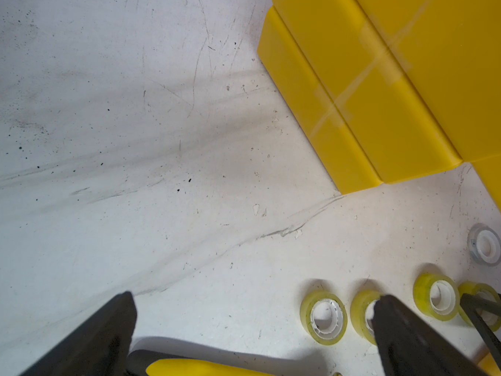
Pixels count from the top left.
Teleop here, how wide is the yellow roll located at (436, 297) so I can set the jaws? 5 cm
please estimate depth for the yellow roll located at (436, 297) 30 cm
